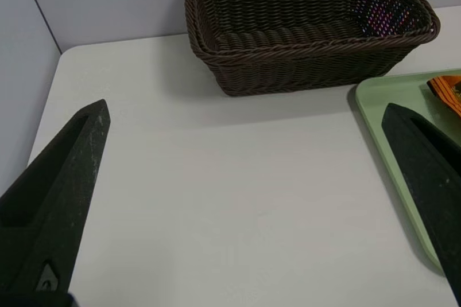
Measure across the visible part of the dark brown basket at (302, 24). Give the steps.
Physical size ≈ 29.7 cm
Edges: (189, 35), (433, 12)
Apparent size = √((433 − 189)² + (35 − 12)²) = 245 px
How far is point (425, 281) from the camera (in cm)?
33.8
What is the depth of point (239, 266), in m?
0.36
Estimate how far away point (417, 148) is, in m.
0.10
